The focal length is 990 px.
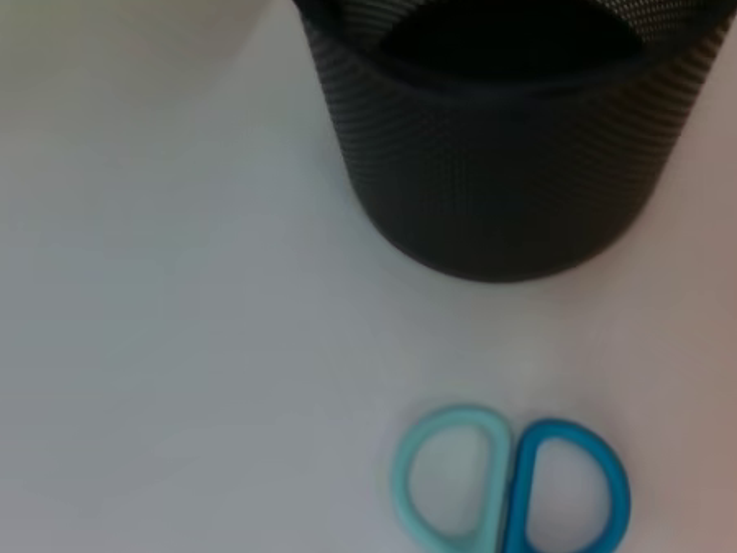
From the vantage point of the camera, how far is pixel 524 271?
0.764ft

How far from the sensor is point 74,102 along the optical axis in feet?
0.879

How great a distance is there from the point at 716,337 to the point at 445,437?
6.6cm

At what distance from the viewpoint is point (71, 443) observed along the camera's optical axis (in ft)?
0.786

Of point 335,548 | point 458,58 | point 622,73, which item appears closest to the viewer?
point 622,73

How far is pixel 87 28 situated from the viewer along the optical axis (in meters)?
0.274

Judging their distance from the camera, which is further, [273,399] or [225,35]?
[225,35]

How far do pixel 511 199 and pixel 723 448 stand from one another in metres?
0.081

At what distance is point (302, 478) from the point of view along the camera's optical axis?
232mm

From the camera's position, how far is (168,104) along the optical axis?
26.5cm

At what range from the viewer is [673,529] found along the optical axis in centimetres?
22.1

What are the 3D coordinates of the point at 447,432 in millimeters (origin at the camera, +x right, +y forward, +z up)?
(18, 231, -36)

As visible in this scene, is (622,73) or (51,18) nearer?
(622,73)

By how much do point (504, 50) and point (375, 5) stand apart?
0.035 m

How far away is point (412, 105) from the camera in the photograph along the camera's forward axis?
16.0cm

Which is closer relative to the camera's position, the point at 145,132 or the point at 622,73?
the point at 622,73

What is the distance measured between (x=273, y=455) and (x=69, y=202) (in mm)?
87

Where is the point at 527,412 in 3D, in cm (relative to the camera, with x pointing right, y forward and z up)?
(3.7, 23.1, -3.2)

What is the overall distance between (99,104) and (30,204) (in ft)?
0.108

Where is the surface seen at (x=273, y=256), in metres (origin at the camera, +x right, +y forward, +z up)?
(-0.024, 0.249, 0.005)

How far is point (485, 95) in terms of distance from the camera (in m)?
0.151

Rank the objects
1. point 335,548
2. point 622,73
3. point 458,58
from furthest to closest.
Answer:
point 458,58 → point 335,548 → point 622,73
